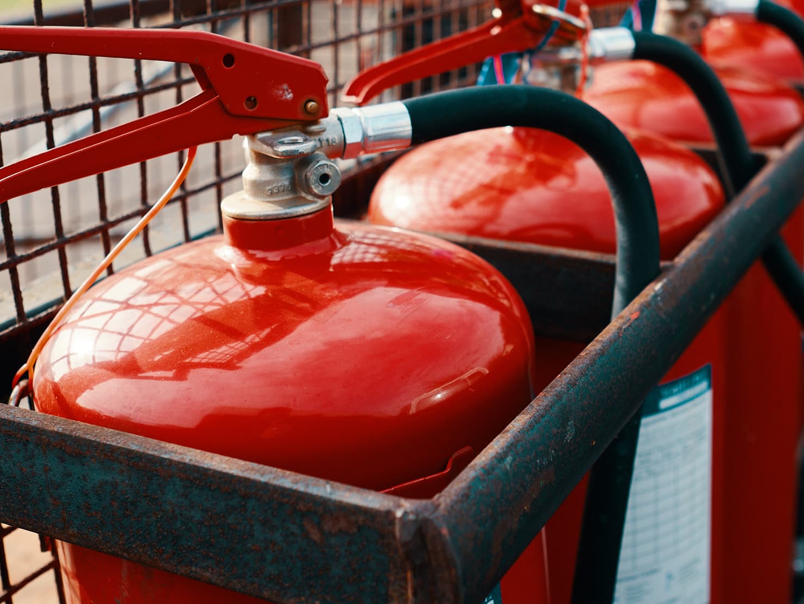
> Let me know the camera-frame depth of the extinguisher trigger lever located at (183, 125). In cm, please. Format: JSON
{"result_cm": 57.0}
